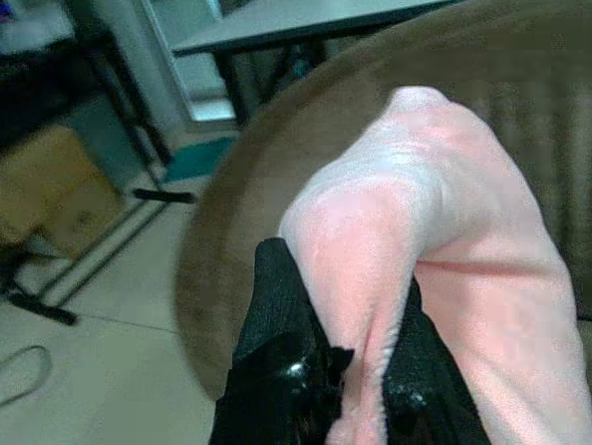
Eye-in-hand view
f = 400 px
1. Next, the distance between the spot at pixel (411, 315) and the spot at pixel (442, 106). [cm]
Estimated: 12.7 centimetres.
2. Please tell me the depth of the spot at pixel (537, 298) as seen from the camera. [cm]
Maybe 12.5 centimetres.
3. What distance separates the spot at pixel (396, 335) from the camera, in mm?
61 millimetres, roughly.
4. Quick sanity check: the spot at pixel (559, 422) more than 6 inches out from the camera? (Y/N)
N
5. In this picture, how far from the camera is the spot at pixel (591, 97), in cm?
About 42.1 centimetres from the camera.
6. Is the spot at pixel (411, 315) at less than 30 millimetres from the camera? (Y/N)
N
